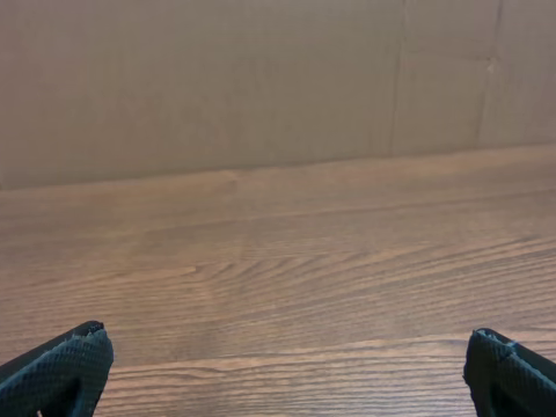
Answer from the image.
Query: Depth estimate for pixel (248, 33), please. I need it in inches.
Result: 20.5in
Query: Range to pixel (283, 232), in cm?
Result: 44.3cm
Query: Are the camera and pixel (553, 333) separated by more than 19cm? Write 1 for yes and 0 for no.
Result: 1
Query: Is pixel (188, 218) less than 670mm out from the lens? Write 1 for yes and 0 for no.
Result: 1
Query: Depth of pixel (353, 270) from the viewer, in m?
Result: 0.375m
